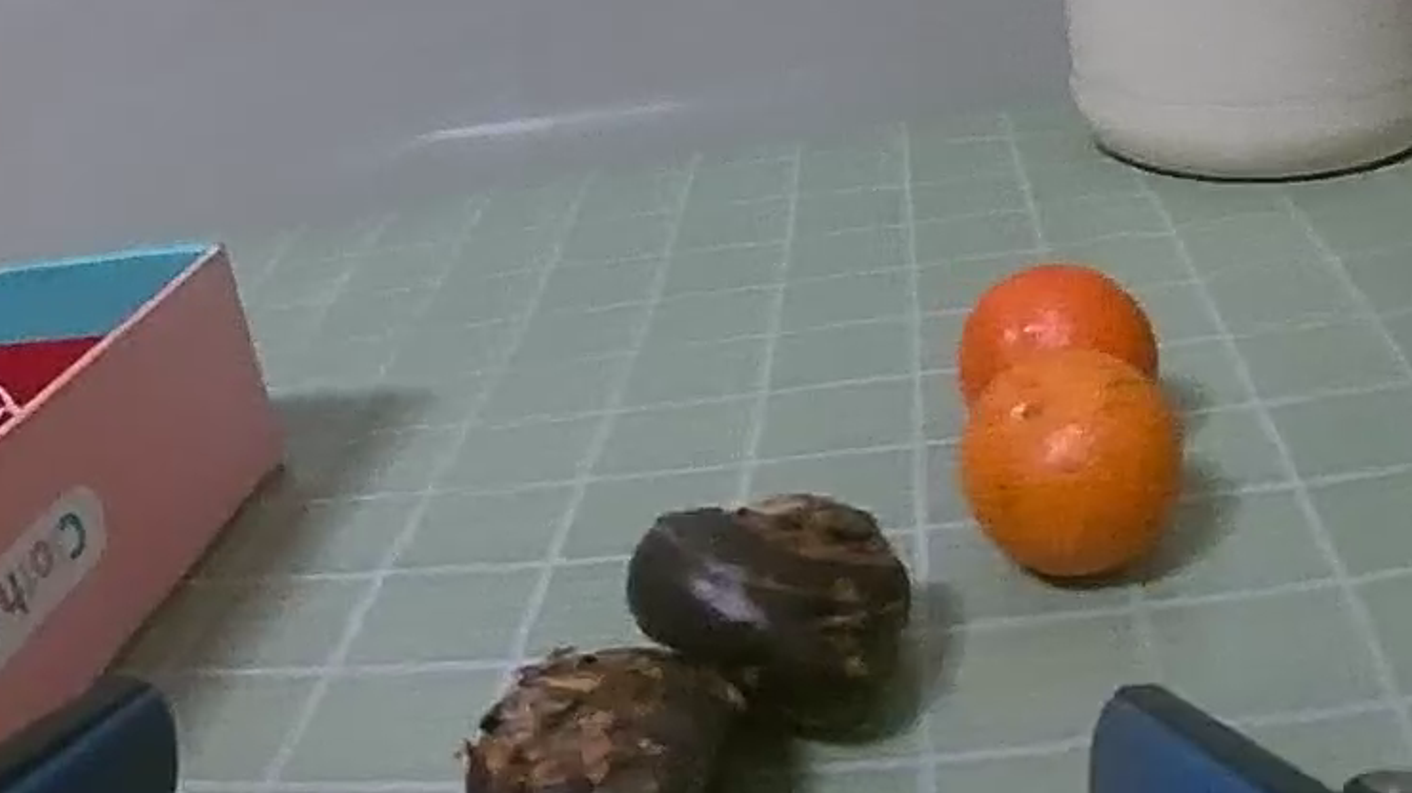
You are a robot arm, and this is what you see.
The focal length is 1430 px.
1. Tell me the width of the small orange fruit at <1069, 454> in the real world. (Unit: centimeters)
around 3.9 cm
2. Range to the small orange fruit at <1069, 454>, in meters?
around 0.233 m
